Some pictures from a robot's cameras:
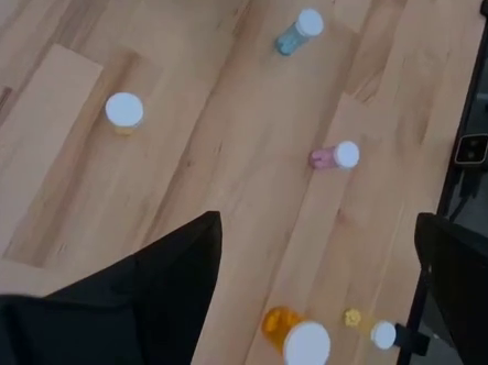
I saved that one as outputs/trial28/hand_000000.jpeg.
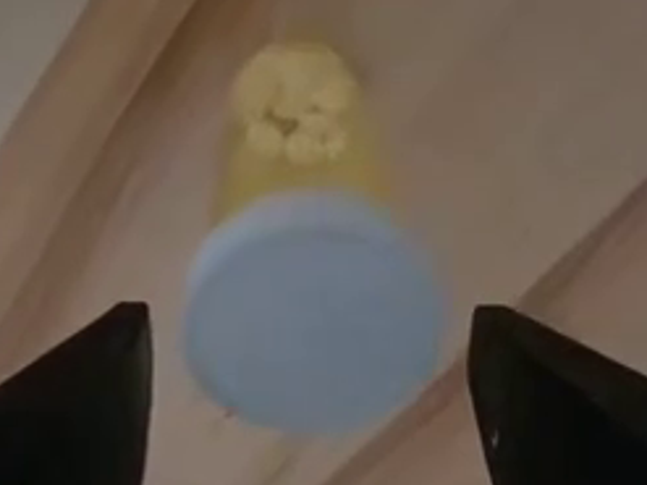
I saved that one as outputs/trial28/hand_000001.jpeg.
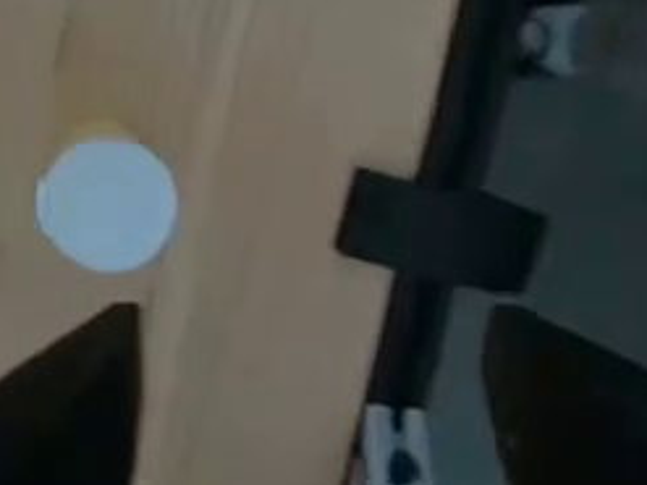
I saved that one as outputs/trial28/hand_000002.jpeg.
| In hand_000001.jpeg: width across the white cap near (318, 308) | 2.4 centimeters. |
